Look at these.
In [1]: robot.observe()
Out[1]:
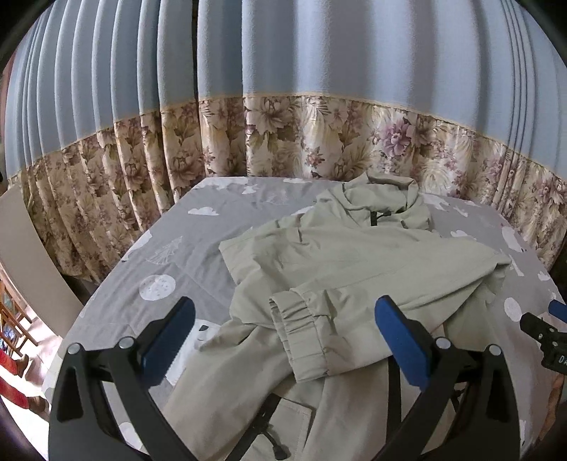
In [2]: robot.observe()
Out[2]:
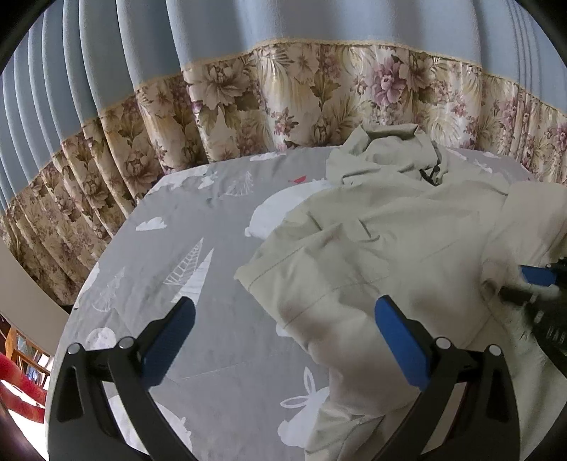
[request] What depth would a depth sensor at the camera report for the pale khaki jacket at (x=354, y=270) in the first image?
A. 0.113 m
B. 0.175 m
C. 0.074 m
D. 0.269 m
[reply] D
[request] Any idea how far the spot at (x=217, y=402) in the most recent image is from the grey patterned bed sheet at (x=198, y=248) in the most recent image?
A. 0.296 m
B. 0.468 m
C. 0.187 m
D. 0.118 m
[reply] C
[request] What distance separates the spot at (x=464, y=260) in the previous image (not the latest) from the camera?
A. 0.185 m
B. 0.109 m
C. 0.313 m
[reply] A
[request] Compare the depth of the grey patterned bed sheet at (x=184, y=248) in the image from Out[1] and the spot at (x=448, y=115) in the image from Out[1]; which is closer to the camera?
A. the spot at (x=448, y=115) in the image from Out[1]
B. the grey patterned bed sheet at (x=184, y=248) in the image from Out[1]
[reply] B
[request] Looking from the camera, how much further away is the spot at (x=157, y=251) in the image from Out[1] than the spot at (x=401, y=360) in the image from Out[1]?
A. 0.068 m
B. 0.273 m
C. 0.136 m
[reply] B
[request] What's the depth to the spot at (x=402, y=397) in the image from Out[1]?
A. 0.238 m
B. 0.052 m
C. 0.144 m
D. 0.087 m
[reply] C
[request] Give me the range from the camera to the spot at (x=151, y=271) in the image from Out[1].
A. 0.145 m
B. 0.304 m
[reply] B
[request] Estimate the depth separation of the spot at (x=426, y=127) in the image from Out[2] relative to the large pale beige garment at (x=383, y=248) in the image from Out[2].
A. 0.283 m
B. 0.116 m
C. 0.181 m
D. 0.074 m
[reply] A
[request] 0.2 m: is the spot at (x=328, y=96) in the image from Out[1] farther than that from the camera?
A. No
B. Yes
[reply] B
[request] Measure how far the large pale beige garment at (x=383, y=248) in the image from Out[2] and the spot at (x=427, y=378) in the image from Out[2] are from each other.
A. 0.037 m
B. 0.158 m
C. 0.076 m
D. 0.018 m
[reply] B
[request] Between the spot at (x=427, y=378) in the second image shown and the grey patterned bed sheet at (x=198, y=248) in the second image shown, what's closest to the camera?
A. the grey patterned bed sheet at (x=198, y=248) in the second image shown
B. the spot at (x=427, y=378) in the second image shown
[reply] B
